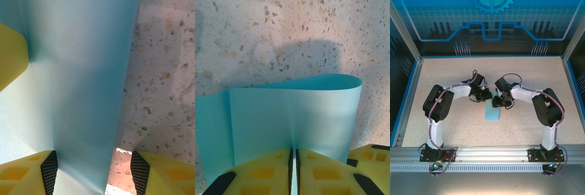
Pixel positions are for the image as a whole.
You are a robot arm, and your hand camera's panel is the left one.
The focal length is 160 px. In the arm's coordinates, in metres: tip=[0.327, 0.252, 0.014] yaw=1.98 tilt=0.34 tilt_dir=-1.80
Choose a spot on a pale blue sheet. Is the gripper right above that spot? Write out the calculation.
Pale blue sheet: pixel (79, 81)
Spot straight below the gripper: (97, 152)
Offset right in the image ≈ -0.010 m
Offset up in the image ≈ 0.043 m
Image right, in the arm's axes = (cos(yaw), sin(yaw)) = (cos(1.98), sin(1.98)) = (-0.398, 0.917)
Image up, in the arm's axes = (-sin(yaw), cos(yaw)) = (-0.917, -0.398)
Move = offset right · image right + offset up · image up = -0.010 · (-0.398, 0.917) + 0.043 · (-0.917, -0.398) = (-0.035, -0.026) m
New position = tip + move = (0.327, 0.252) + (-0.035, -0.026) = (0.292, 0.226) m
Length of the move = √((-0.035)² + (-0.026)²) = 0.044 m
Lined up (within 0.02 m)? 0.044 ≥ 0.02, so no
